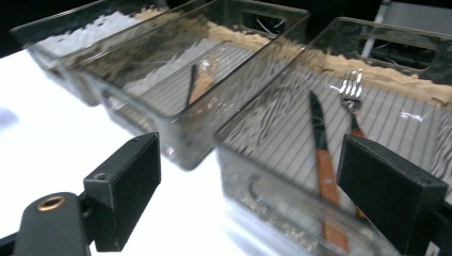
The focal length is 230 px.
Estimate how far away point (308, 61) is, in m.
0.27
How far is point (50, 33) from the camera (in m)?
0.37
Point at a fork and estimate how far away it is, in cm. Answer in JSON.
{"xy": [351, 91], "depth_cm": 30.5}
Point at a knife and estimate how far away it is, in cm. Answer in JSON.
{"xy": [335, 237], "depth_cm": 13.8}
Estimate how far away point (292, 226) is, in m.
0.17
